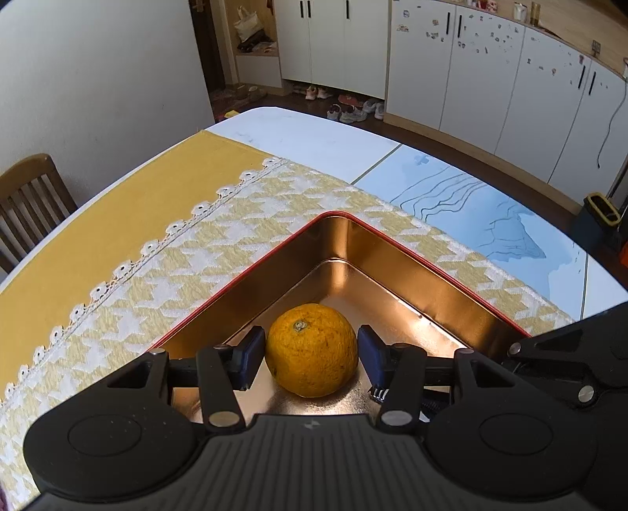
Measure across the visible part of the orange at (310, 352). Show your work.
Actual span: about 5.3 cm
Edge pixels: (307, 302), (314, 398)
Span in pixels = sqrt((314 - 307)^2 + (398 - 302)^2) = 96 px
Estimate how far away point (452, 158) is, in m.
1.611
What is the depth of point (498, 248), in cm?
25.2
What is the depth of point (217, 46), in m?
2.231
